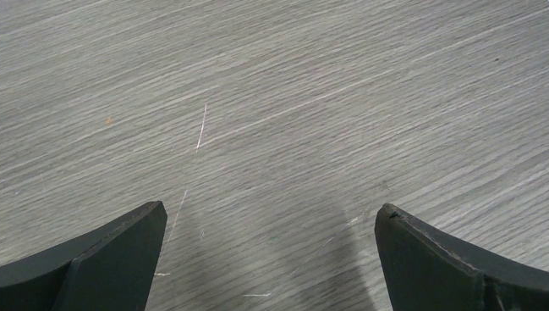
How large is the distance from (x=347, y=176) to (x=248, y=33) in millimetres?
110

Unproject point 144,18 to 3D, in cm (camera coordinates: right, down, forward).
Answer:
(-8.4, -8.9, 23.8)

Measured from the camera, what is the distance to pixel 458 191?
0.19 metres

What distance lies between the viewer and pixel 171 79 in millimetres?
219

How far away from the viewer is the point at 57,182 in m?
0.19

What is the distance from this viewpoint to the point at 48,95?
0.22m

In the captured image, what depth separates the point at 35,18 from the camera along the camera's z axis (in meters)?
0.24

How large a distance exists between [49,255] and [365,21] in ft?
0.70

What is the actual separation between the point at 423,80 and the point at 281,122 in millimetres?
88

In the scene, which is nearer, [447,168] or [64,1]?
[447,168]

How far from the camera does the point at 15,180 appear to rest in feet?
0.64

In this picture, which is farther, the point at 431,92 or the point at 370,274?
the point at 431,92

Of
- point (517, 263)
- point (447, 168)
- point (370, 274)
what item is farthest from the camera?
point (447, 168)

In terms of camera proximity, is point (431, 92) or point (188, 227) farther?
point (431, 92)

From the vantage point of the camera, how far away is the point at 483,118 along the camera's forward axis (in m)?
0.20

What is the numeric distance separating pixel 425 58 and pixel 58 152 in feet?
0.72

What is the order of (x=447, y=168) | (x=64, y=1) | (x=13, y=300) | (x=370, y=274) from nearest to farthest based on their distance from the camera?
(x=13, y=300)
(x=370, y=274)
(x=447, y=168)
(x=64, y=1)

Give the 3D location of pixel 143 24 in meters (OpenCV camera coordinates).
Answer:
(-0.084, -0.083, 0.236)

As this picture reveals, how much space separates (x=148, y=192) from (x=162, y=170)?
0.01 meters

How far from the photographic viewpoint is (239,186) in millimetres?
191

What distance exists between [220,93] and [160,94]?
0.116 feet

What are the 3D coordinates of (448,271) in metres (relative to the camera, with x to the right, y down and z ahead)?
(0.041, 0.028, 0.086)

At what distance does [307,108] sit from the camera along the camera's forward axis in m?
0.21
